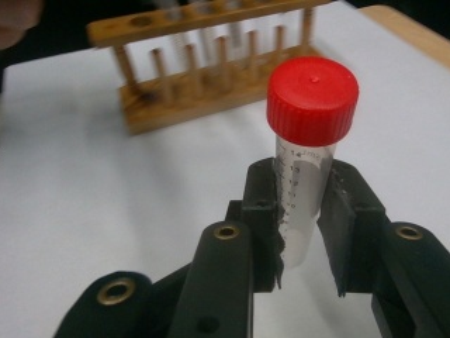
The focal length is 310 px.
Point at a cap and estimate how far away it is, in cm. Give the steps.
Position in the image: (312, 86)
Edges: (267, 101), (356, 101)
Apparent span = 356 - 267 = 89 px
Real span: about 1.7 cm
Depth = focal length * real span / apparent span = 310 * 1.7 / 89 = 5.9 cm
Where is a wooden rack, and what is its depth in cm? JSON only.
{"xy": [172, 99], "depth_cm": 30.4}
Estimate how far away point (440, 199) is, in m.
0.254
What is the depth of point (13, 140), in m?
0.299
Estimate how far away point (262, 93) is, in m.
0.333
